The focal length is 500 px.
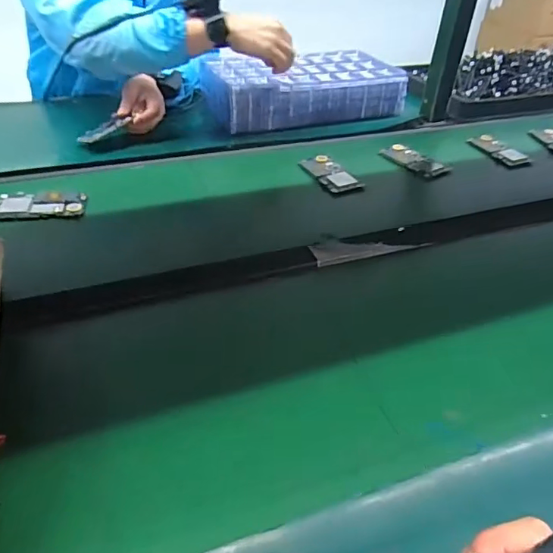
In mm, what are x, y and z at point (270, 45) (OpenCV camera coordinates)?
(-11, -383, 833)

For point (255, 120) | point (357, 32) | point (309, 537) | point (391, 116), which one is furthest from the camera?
point (357, 32)

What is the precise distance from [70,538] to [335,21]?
4.371 feet

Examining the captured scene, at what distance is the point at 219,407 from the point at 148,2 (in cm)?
87.2

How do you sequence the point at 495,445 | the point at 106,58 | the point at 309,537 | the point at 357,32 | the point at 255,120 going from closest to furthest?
the point at 309,537
the point at 495,445
the point at 106,58
the point at 255,120
the point at 357,32

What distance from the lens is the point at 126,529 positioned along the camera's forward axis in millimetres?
387

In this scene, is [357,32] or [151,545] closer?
[151,545]

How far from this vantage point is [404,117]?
1024 mm

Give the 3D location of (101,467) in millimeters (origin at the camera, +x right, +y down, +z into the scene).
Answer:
(-146, 160, 421)

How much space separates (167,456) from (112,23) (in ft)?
2.29

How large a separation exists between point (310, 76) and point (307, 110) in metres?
0.07

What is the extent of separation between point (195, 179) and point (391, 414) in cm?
53.3

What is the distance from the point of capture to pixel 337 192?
0.81 m

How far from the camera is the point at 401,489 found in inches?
15.60

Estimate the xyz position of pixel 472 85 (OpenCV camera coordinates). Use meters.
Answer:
(0.428, -0.418, 1.101)

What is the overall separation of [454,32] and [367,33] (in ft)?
1.54

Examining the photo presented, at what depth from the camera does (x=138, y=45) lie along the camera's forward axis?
801mm

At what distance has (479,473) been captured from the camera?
41.1cm

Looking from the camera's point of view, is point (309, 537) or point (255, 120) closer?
point (309, 537)

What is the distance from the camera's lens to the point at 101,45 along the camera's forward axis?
0.81m

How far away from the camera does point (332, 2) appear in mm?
1312

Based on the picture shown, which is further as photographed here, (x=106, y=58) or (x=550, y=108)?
(x=550, y=108)

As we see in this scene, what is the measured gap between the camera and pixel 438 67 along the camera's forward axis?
0.96 meters
